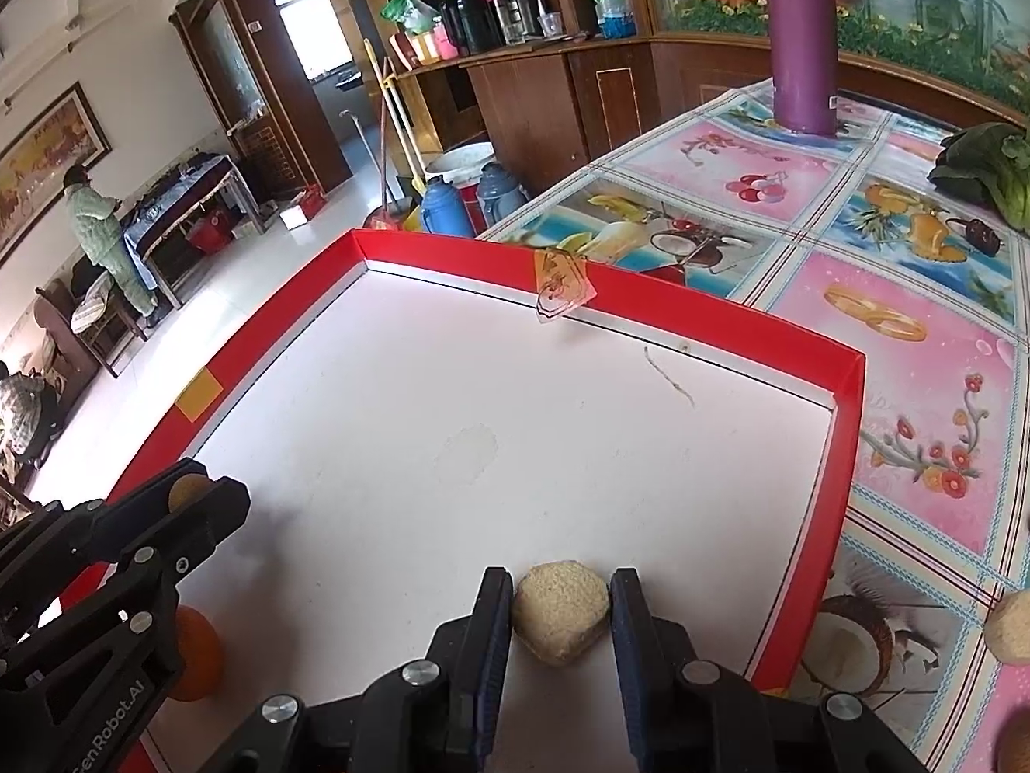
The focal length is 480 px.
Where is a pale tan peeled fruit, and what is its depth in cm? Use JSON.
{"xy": [561, 619], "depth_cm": 11.3}
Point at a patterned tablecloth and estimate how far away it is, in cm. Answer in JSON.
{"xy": [914, 367], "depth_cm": 16.1}
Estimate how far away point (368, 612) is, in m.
0.14
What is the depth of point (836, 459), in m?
0.13
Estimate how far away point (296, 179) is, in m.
2.81
